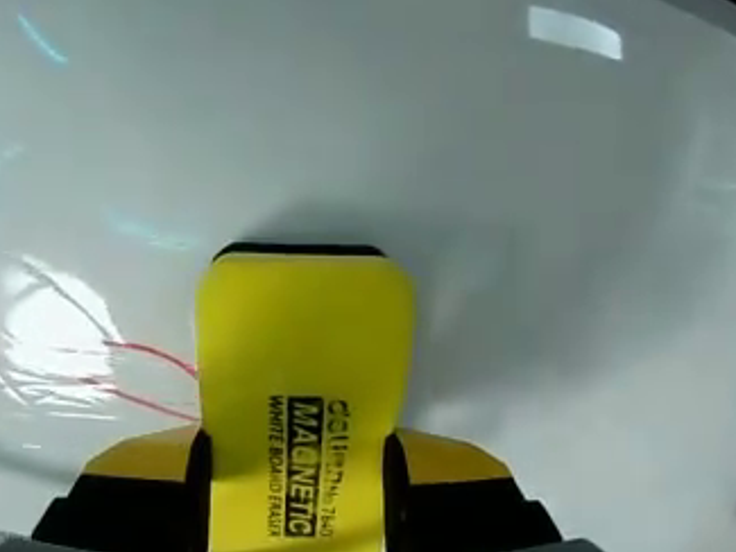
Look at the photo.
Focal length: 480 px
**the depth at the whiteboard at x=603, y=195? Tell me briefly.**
Close to 14 cm.

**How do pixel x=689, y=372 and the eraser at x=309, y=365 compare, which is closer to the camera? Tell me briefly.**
I'd say the eraser at x=309, y=365.

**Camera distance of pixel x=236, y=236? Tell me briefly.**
About 13 cm from the camera.

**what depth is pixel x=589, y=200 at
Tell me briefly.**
Maybe 14 cm.

